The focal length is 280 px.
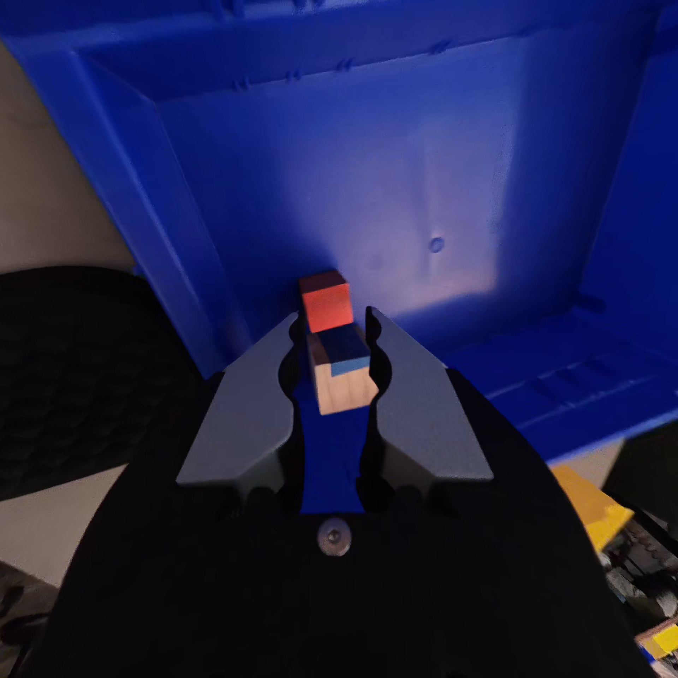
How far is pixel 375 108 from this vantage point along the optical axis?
14.0cm

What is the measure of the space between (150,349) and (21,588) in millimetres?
2134

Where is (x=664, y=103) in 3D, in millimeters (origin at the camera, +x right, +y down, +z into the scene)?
(184, -133, 161)

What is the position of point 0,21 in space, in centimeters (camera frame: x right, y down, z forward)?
(-7.7, -7.3, 6.5)

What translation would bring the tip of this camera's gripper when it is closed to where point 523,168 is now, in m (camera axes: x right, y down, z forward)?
(0.115, -0.091, 0.022)

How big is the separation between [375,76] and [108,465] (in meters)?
0.268

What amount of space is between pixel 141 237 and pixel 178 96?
2.62 inches

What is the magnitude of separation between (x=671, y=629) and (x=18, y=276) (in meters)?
4.610

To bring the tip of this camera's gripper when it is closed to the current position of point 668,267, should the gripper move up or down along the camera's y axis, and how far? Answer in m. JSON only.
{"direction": "up", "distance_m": 0.032}

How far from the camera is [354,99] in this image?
0.446 ft

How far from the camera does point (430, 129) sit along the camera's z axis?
151mm

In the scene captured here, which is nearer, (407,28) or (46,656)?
(46,656)

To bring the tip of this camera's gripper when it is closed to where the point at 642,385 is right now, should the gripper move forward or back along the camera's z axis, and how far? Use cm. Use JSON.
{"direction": "forward", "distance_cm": 3.2}

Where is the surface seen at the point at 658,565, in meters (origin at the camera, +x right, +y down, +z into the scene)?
(3.341, 2.369, 2.979)

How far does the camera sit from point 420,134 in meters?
0.151

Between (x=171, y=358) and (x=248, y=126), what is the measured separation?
0.124m

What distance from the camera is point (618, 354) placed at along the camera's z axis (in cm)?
20.7

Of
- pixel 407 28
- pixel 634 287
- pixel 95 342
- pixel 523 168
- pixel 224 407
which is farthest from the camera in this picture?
pixel 634 287

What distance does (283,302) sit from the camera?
17.7 cm

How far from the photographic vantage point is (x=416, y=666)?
0.038 m

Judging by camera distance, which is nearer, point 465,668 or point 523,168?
point 465,668

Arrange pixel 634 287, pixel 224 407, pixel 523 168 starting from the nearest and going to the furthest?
pixel 224 407
pixel 523 168
pixel 634 287

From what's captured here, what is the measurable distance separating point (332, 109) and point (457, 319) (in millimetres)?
158

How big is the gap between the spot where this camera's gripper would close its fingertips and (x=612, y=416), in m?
0.178

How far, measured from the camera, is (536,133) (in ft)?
0.546

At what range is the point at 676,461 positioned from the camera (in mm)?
569

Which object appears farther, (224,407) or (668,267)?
(668,267)
